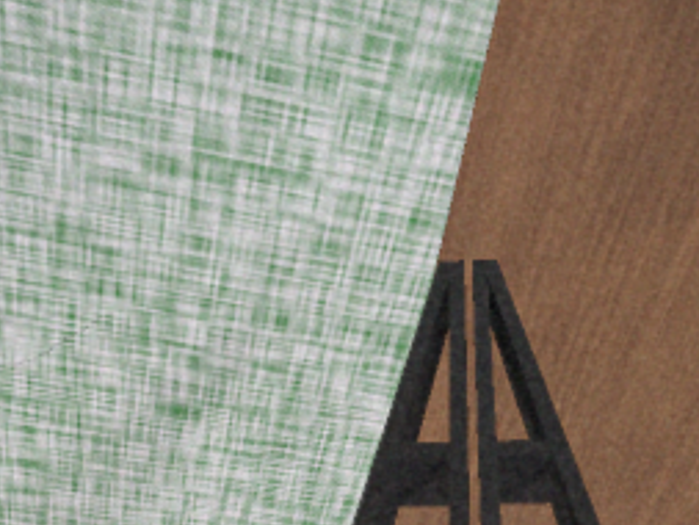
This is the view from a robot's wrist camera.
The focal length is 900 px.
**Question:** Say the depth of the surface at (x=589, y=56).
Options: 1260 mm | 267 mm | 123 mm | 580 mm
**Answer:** 123 mm

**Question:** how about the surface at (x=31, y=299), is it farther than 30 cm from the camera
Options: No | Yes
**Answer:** No

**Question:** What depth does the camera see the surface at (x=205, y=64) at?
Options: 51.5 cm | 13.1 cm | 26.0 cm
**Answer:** 13.1 cm

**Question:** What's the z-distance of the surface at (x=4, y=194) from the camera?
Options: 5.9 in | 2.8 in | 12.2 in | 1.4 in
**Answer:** 5.9 in

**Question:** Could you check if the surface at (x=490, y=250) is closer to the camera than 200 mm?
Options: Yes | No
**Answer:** Yes

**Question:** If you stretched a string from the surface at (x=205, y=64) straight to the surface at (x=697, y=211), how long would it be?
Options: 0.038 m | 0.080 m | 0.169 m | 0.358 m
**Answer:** 0.080 m

